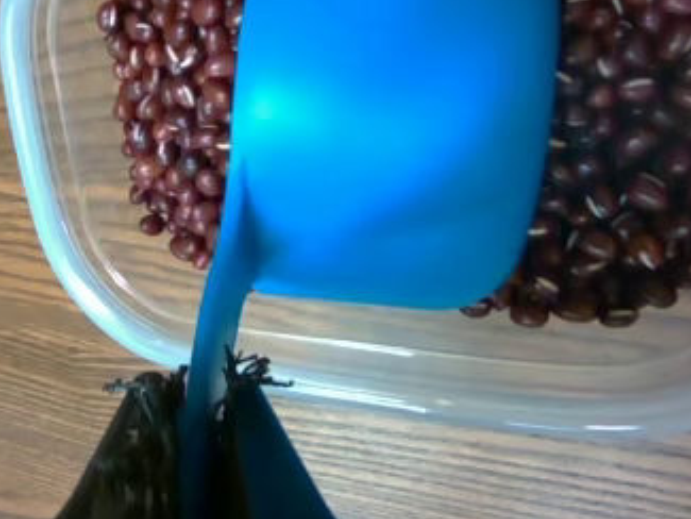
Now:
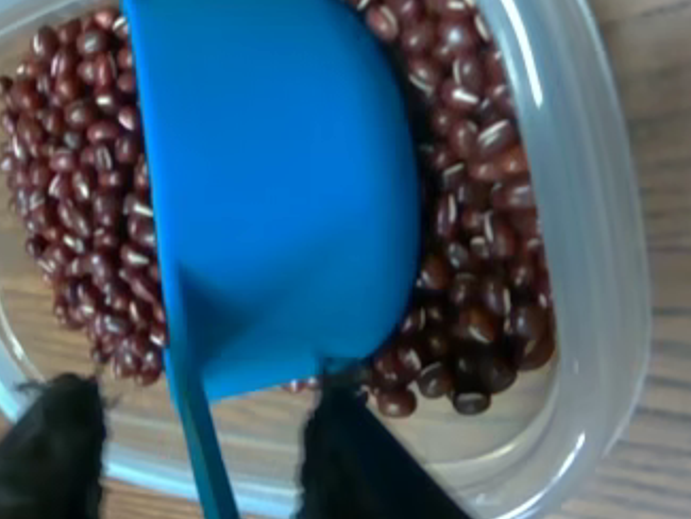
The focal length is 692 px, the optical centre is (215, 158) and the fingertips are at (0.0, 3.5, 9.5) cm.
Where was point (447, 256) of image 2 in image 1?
[621, 187]
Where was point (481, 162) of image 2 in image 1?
[687, 95]
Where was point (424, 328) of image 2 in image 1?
[568, 256]
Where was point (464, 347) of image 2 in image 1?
[621, 272]
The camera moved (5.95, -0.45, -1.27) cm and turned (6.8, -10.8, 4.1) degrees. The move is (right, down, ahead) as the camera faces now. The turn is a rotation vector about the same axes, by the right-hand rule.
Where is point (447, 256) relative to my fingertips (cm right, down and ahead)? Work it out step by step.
Same point in image 1: (621, 187)
Lens distortion: small
With the camera's turn undone = (621, 187) rotated by (-6.8, 10.8, -4.1) degrees = (831, 242)
Disparity in x = 831 - 447 = 384 px
Pixels from centre = 831 - 215 = 616 px
Depth = (focal length * move right - pixels from centre * move ahead) / disparity = (692 * 5.95 - 616 * (-1.27)) / 384 = (4117.4 - (-782.32)) / 384 = 4899.72 / 384 = 12.8 cm
Right of the camera = (x - centre x) * depth / focal length = (447 - 215) * 12.8 / 692 = 4.3 cm
Down from the camera = (y - centre y) * depth / focal length = (256 - 158) * 12.8 / 692 = 1.8 cm
From the fingertips = (right, down, depth) - fingertips = (4.3, 1.8, 12.8) - (0.0, 3.5, 9.5) = (4.3, -1.7, 3.3) cm
Between the fingers? no
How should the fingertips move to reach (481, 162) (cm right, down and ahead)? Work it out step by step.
Same point in image 1: (687, 95)
Lens distortion: small
With the camera's turn undone = (687, 95) rotated by (-6.8, 10.8, -4.1) degrees = (900, 130)
Disparity in x = 900 - 481 = 419 px
Pixels from centre = 900 - 215 = 685 px
Depth = (focal length * move right - pixels from centre * move ahead) / disparity = (692 * 5.95 - 685 * (-1.27)) / 419 = (4117.4 - (-869.95)) / 419 = 4987.35 / 419 = 11.9 cm
Right of the camera = (x - centre x) * depth / focal length = (481 - 215) * 11.9 / 692 = 4.6 cm
Down from the camera = (y - centre y) * depth / focal length = (162 - 158) * 11.9 / 692 = 0.1 cm
From the fingertips = (right, down, depth) - fingertips = (4.6, 0.1, 11.9) - (0.0, 3.5, 9.5) = (4.6, -3.4, 2.4) cm
Between the fingers? no
